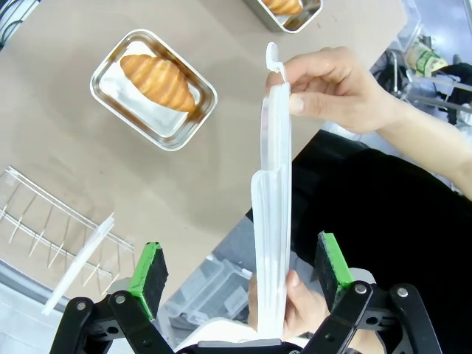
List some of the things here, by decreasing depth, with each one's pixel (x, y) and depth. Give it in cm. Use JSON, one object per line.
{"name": "clear plastic container", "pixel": [226, 295], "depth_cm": 188.4}
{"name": "clear plastic container", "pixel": [411, 30], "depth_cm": 173.9}
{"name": "clear plastic container", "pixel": [181, 302], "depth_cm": 170.2}
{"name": "metal tray", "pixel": [169, 130], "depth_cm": 46.0}
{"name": "metal tray", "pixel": [316, 11], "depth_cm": 42.7}
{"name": "white wire rack", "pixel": [44, 234], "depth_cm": 41.8}
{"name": "croissant", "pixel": [160, 80], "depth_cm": 38.0}

